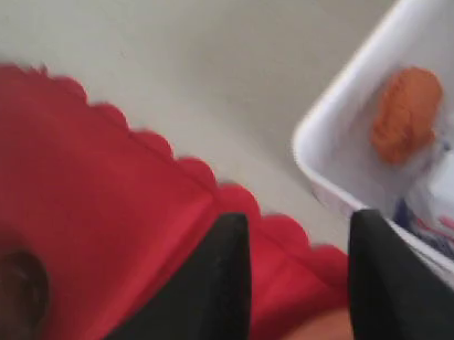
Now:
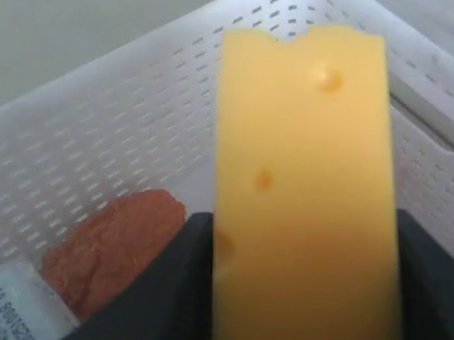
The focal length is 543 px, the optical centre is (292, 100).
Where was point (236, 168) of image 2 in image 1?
out of view
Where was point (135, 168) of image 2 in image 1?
[395, 54]
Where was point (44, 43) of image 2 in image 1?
out of view
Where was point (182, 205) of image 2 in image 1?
[434, 71]
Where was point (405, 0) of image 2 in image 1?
out of view
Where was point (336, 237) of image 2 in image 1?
out of view
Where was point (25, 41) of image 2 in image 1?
out of view
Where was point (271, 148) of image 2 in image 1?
out of view
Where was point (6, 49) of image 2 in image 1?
out of view
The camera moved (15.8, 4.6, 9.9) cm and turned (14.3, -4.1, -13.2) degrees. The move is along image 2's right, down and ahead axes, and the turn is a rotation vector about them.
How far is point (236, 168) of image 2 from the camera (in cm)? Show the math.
In image 1: out of view, so can't triangulate
Estimated depth ≈ 9.7 cm
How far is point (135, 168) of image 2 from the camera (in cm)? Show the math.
In image 1: (395, 54)
Lens distortion: small
Without the rotation = (395, 54) rotated by (-14.3, 4.1, 13.2) degrees = (430, 220)
Parallax in x = 430 - 135 = 295 px
Pixels from centre = 430 - 292 = 138 px
Depth = (focal length * move right - pixels from centre * move ahead) / parallax = (543 * 15.8 - 138 * 9.9) / 295 = (8579.4 - 1366.2) / 295 = 7213.2 / 295 = 24.5 cm
